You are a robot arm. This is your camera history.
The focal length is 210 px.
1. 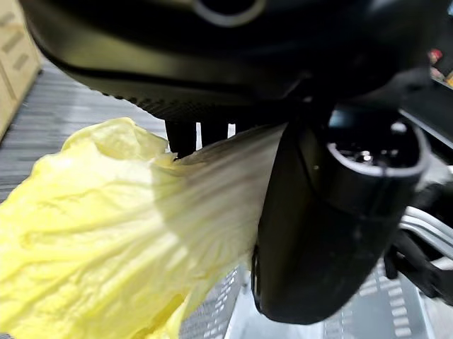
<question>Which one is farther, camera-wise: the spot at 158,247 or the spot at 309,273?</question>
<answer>spot at 158,247</answer>
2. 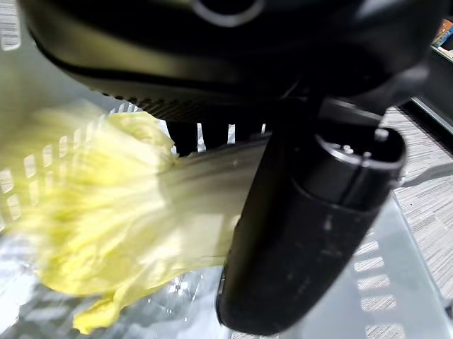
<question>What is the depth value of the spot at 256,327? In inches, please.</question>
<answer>3.3</answer>
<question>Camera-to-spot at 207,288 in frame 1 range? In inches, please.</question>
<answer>3.5</answer>
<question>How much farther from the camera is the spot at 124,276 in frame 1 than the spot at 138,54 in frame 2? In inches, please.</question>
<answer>1.7</answer>
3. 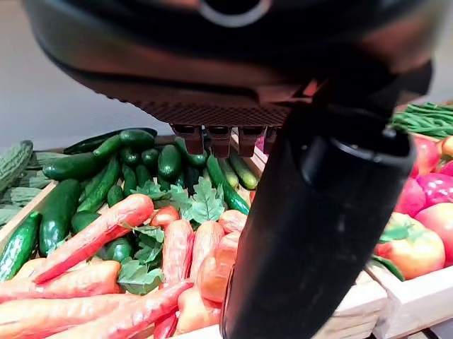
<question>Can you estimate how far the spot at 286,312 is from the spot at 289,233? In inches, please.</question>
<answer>1.1</answer>
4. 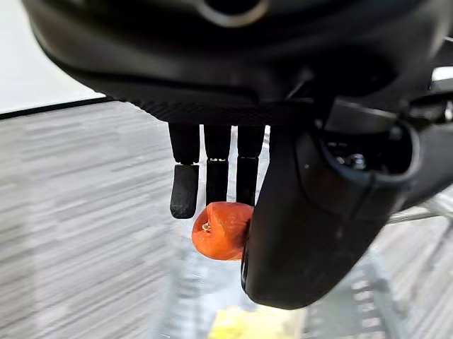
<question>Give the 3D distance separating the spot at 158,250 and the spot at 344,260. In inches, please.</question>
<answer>31.2</answer>
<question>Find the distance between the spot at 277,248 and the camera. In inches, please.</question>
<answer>2.5</answer>
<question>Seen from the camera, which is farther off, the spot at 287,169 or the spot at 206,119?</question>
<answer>spot at 206,119</answer>
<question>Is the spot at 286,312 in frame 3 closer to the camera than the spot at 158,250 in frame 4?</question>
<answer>Yep.</answer>
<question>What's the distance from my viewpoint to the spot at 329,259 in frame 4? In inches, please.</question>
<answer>2.5</answer>
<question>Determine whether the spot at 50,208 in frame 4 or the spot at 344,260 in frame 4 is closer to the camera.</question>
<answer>spot at 344,260 in frame 4</answer>
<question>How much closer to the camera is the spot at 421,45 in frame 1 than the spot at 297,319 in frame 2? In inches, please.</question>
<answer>1.4</answer>
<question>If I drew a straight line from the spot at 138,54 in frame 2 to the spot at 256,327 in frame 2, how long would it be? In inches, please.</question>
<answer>3.8</answer>
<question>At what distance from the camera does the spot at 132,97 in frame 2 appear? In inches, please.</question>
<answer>2.4</answer>
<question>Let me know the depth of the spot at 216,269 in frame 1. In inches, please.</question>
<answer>3.2</answer>
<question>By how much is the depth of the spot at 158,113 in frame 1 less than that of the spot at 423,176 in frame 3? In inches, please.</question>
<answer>8.8</answer>
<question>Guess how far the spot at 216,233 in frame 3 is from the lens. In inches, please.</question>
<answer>10.6</answer>
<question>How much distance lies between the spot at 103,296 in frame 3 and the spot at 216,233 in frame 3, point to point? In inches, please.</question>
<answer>5.1</answer>
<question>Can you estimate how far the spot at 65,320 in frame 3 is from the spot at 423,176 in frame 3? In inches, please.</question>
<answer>17.3</answer>
